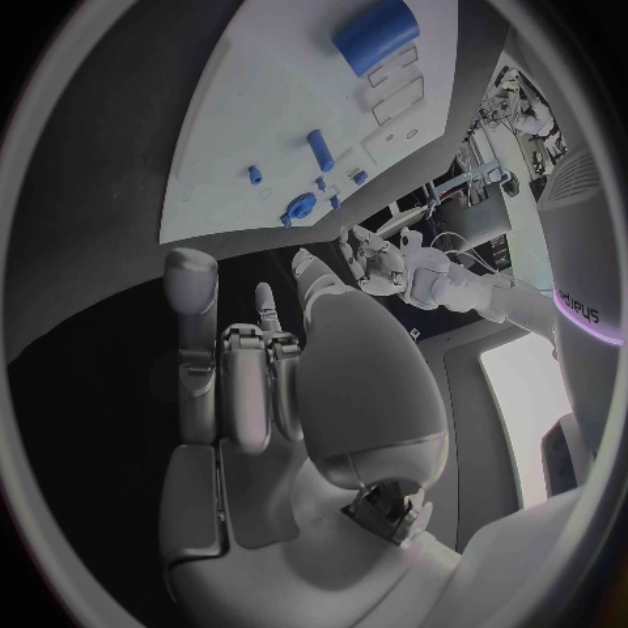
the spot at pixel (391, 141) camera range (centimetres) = 21.9
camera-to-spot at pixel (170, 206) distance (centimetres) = 14.5
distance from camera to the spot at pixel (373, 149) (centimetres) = 22.9
